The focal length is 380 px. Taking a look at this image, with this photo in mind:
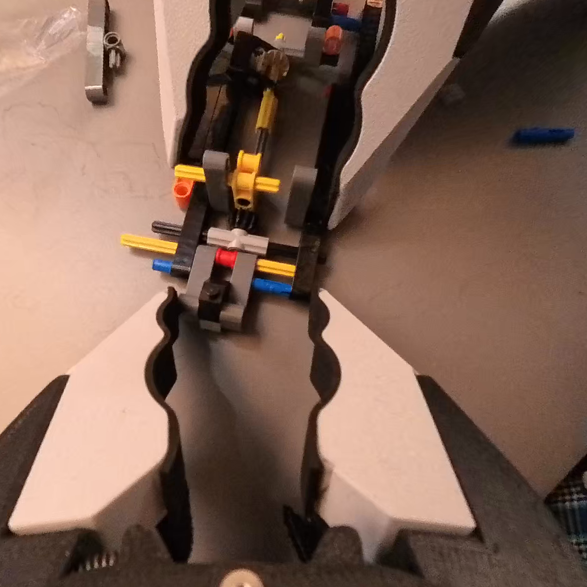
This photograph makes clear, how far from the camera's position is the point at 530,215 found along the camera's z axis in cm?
18.3

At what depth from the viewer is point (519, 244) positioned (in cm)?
17.8

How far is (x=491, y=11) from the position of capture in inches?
4.53

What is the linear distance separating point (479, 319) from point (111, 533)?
0.499 feet

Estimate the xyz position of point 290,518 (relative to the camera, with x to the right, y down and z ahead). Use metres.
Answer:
(-0.002, 0.081, 0.128)

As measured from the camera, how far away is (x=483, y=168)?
188 millimetres

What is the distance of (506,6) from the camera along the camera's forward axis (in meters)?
0.220

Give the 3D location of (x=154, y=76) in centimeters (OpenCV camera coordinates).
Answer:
(-6.7, -9.9, 18.2)

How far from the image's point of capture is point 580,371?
16.3cm

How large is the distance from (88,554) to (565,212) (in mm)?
212

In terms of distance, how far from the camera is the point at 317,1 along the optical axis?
0.197m

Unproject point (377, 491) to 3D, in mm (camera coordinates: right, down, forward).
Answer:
(14, 35, 65)

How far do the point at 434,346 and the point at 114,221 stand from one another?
0.463 ft

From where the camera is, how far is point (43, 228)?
151 millimetres

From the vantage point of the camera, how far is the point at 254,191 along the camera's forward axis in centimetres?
14.5
